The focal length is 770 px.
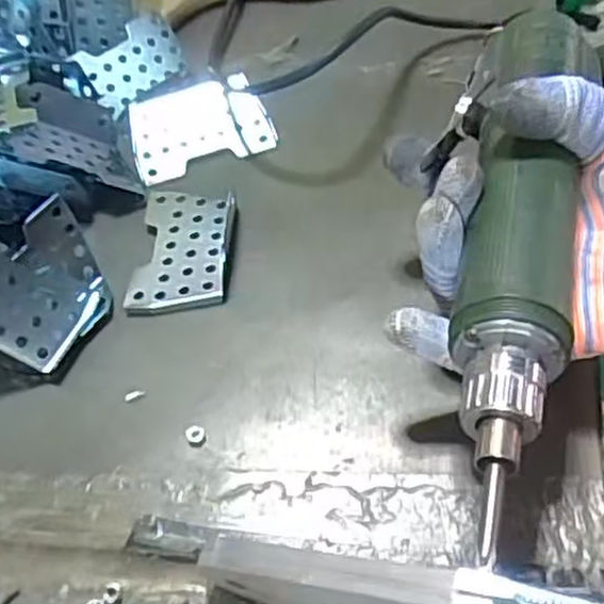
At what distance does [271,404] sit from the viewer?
0.313m

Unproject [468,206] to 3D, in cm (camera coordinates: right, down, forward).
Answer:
(6.0, -3.5, 27.9)

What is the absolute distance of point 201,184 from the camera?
39.3 cm

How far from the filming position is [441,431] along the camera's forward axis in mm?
300

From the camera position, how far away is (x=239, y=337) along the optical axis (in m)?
0.335

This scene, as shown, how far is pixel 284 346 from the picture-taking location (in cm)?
33.1

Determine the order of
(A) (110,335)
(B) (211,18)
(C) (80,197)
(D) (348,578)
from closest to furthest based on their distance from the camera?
(D) (348,578) → (A) (110,335) → (C) (80,197) → (B) (211,18)

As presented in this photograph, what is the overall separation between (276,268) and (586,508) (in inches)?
6.62

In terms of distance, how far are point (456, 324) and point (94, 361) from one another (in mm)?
169

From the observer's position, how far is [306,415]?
30.8 cm

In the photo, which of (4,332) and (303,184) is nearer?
(4,332)

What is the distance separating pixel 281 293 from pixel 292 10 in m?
0.225

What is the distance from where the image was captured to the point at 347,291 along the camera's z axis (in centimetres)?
34.7

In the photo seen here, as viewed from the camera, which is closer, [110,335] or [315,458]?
[315,458]

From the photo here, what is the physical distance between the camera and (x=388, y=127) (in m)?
0.416

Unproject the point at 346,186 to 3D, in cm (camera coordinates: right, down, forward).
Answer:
(2.3, -5.8, 39.0)

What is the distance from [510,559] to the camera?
26.7 cm

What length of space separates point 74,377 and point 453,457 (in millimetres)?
165

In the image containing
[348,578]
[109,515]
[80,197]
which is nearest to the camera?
[348,578]

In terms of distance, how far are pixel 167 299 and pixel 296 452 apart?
9.5cm

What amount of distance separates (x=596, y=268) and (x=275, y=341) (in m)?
0.134

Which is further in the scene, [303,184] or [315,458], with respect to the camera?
[303,184]

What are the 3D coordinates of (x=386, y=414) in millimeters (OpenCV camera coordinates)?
(34, 45, 306)
